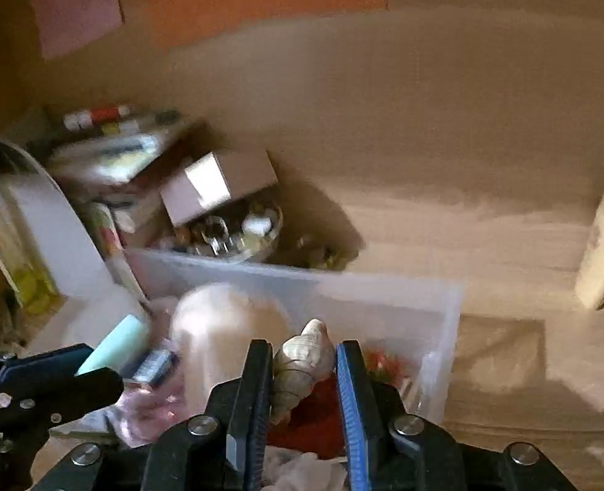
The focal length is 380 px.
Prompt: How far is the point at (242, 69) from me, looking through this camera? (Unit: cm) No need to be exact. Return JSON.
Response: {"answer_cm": 29}

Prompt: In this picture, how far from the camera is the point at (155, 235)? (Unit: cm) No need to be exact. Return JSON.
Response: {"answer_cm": 31}

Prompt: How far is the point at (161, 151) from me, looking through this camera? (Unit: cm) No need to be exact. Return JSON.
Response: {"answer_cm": 29}

